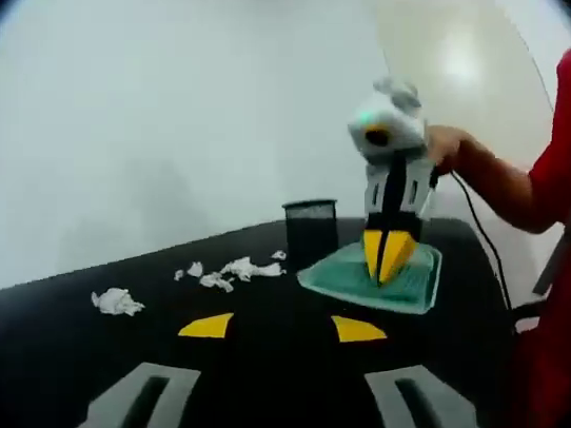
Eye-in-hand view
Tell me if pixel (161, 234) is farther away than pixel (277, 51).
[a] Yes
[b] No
b
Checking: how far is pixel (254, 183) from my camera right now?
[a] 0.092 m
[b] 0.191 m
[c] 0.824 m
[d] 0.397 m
c
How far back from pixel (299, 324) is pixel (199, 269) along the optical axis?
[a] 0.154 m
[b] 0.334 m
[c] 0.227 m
a
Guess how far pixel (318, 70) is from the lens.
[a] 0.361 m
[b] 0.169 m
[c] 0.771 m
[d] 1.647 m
c
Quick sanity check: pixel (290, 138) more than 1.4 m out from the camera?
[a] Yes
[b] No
b
